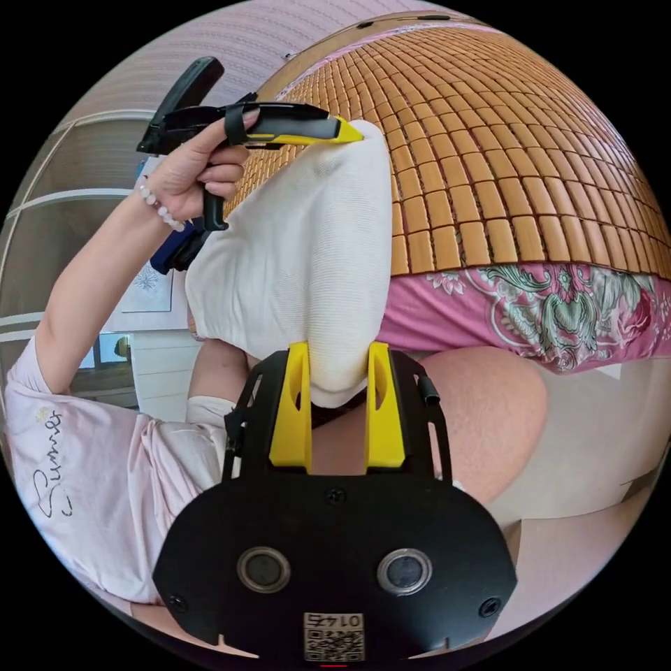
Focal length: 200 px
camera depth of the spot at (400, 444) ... 62 mm
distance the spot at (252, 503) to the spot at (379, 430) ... 49 mm
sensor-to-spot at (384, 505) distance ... 41 mm
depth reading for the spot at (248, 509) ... 39 mm
